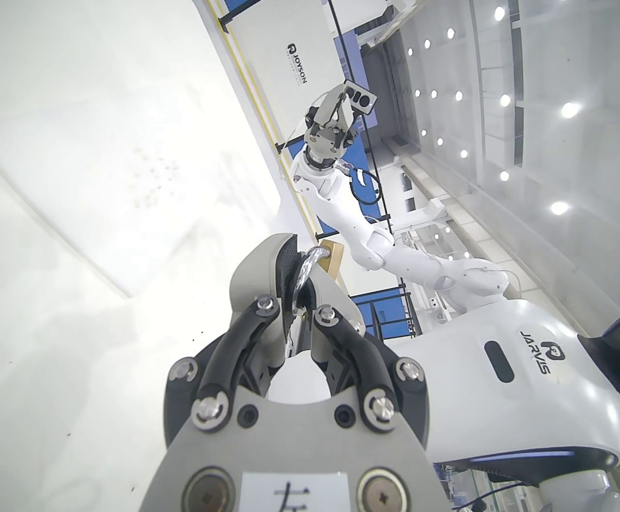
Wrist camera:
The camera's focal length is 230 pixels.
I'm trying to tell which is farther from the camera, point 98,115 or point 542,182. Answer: point 542,182
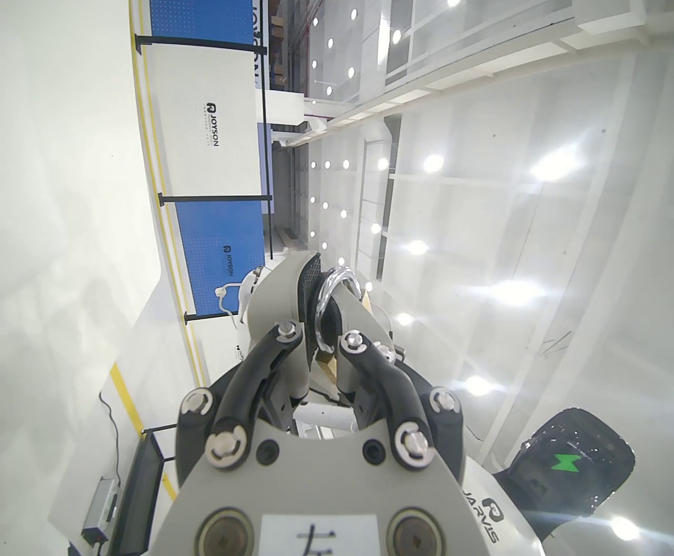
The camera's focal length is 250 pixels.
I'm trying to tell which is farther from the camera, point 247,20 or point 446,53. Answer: point 446,53
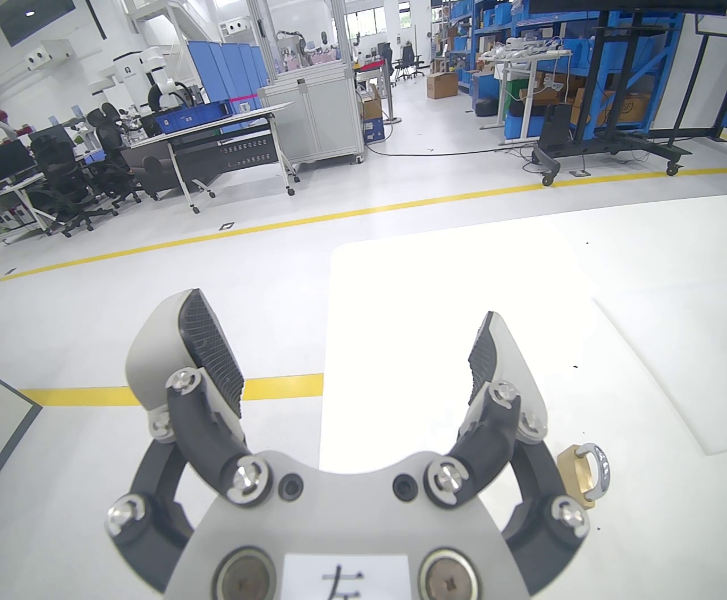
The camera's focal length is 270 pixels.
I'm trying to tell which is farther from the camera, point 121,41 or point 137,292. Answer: point 121,41
